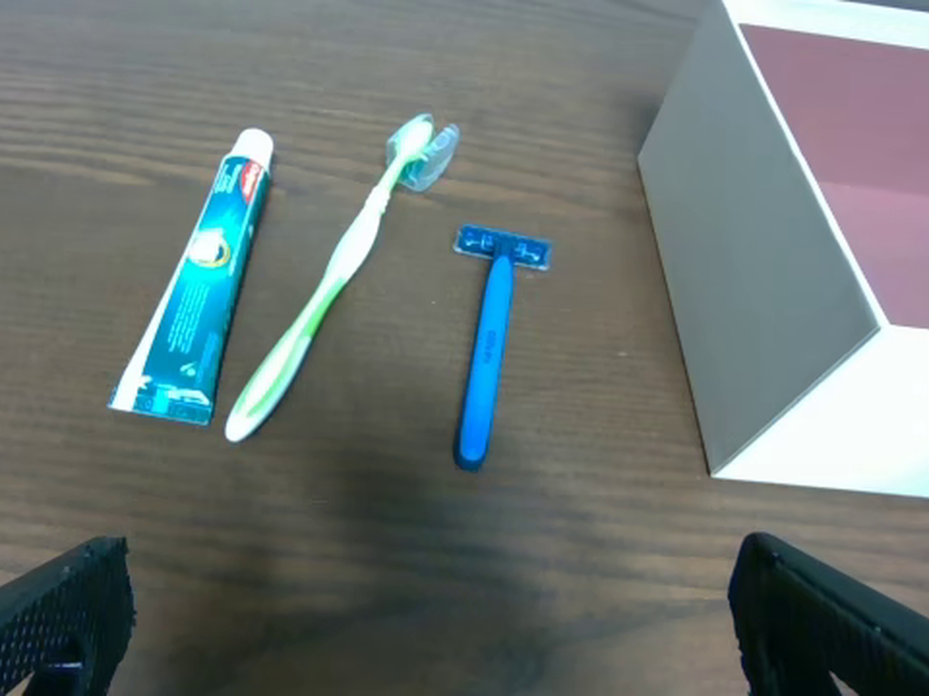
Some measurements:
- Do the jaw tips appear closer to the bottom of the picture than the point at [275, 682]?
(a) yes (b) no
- b
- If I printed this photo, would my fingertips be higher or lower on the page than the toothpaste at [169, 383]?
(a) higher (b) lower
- b
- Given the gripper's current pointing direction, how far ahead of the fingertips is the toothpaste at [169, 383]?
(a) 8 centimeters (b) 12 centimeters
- b
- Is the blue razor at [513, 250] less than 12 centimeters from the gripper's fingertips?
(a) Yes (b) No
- b
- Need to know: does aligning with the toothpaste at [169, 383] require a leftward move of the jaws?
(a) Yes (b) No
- a
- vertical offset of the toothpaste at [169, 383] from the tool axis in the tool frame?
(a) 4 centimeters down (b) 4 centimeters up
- a
